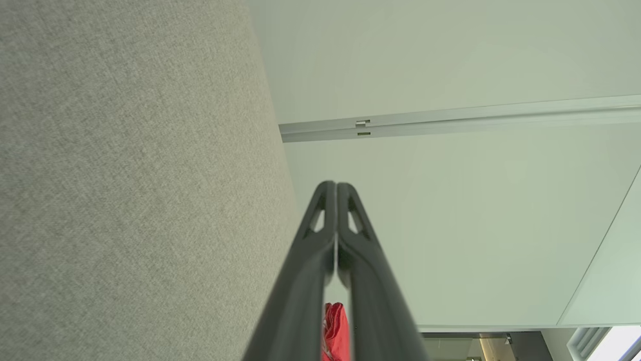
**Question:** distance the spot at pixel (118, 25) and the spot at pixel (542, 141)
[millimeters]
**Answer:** Somewhere around 914 mm.

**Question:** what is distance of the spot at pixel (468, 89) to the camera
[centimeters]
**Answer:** 71.5 cm from the camera.

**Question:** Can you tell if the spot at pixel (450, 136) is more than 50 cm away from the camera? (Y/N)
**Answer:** Y

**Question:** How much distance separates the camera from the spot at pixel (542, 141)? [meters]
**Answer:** Around 0.783 m.

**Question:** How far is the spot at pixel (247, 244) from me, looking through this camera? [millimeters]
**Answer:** Looks like 315 mm.

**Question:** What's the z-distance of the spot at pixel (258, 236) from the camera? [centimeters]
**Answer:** Close to 34.2 cm.

